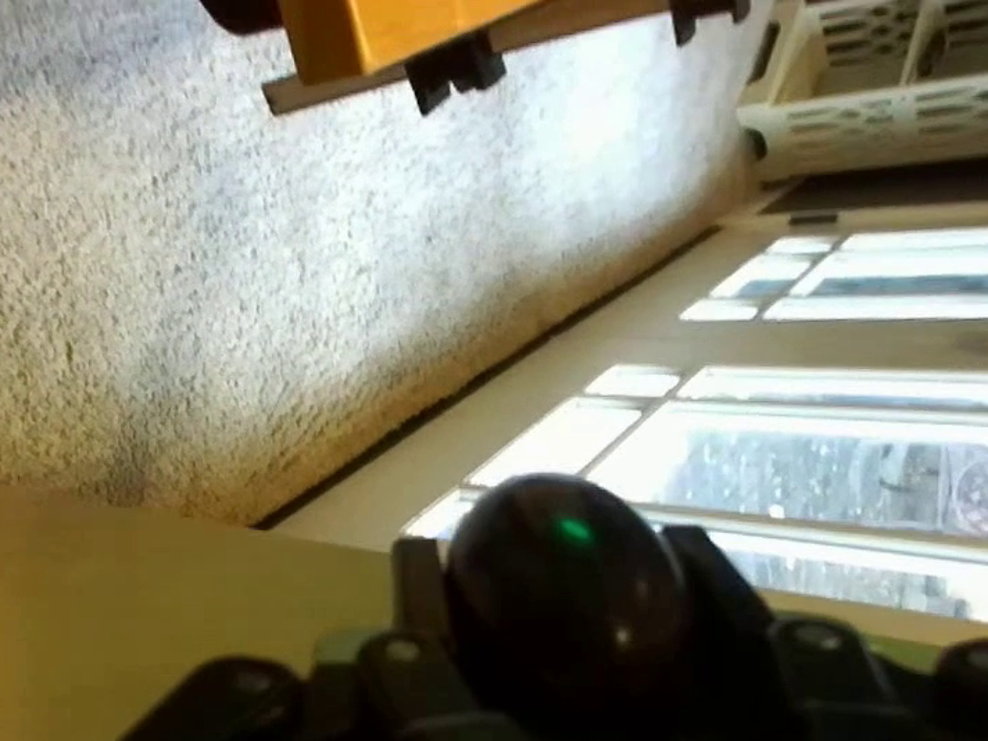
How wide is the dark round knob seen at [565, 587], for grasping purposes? 0.033 meters
